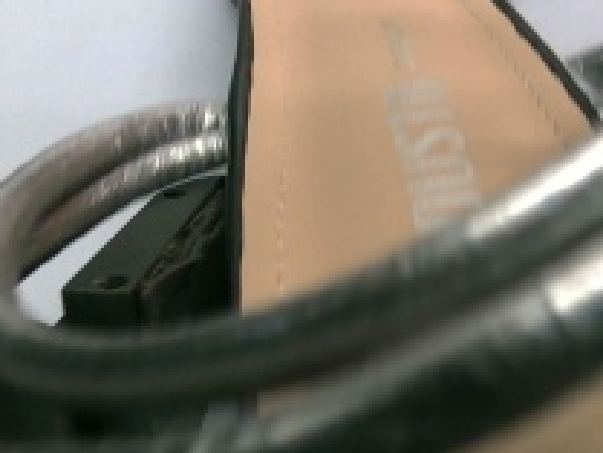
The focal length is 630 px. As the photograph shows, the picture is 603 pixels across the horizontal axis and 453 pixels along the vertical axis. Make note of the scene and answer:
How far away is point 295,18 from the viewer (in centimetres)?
11.5

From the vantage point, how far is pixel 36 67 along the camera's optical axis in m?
0.165

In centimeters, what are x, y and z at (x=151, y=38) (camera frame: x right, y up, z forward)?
(-3.7, 4.8, 16.6)

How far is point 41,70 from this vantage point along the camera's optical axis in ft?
0.540

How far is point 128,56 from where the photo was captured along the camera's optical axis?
16.4 cm

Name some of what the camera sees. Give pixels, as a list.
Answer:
- tan insole [364, 67]

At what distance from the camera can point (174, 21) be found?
0.169m

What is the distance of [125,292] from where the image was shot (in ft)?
0.232

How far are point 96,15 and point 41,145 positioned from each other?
42 mm

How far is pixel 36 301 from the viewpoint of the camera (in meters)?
0.129

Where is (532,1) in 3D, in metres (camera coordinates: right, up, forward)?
(0.061, 0.060, 0.159)

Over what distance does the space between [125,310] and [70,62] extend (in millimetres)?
113

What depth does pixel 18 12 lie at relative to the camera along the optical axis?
0.177m
